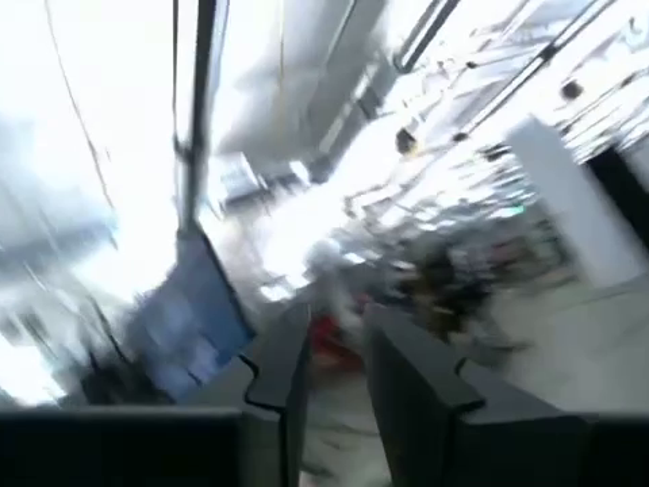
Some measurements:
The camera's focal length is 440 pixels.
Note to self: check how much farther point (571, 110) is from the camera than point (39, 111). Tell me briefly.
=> Just about 2.86 meters.
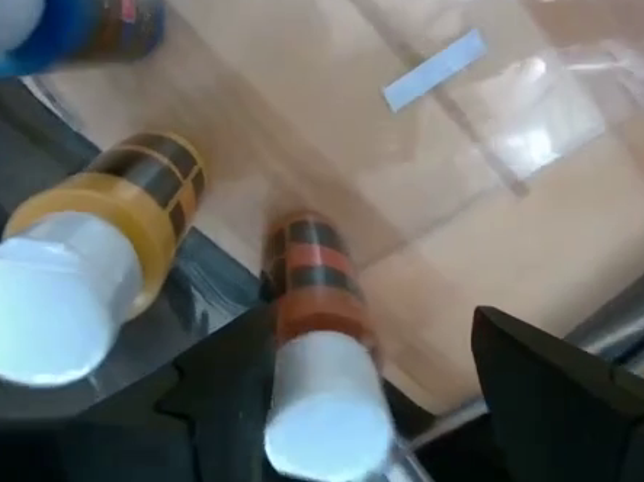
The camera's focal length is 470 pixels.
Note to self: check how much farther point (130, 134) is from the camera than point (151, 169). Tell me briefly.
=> Just about 0.04 meters.
